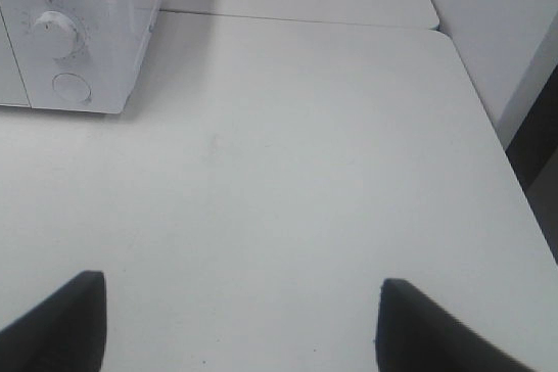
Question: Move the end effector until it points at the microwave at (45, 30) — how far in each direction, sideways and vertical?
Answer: 16.5 cm to the left, then 3.4 cm up.

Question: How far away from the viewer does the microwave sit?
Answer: 43.8 cm.

